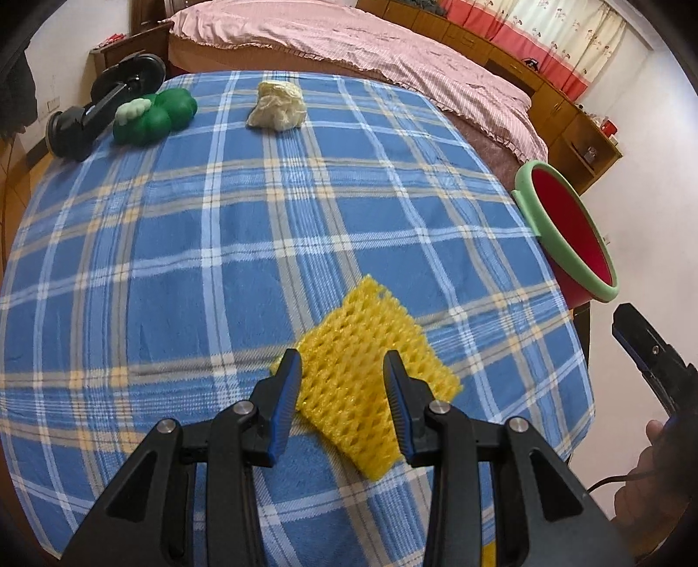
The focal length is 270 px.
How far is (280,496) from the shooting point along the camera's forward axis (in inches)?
4.07

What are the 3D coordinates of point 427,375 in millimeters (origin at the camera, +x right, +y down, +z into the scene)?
(45, 48, 139)

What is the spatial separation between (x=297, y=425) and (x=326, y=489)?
0.040m

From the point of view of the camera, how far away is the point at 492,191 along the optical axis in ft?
0.879

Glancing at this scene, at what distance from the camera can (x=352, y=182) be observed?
0.683ft

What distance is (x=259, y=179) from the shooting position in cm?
18.6

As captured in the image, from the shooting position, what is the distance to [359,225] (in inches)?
7.45

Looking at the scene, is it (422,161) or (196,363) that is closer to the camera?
(196,363)

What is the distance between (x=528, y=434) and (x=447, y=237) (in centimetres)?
17.5

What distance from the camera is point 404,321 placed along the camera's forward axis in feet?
0.493

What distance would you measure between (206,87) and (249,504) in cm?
39.8

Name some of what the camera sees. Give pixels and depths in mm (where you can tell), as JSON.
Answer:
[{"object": "blue plaid cloth", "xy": [218, 262], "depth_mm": 150}, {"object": "yellow foam net", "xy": [371, 370]}]

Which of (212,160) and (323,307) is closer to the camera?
(323,307)

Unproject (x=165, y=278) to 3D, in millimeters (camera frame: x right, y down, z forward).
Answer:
(-110, -6, 136)

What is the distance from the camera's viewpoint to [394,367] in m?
0.104

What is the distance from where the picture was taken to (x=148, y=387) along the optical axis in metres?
0.108

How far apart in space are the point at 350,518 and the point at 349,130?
32.1 cm

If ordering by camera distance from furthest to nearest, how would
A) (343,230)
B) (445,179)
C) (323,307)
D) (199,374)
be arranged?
1. (445,179)
2. (343,230)
3. (323,307)
4. (199,374)
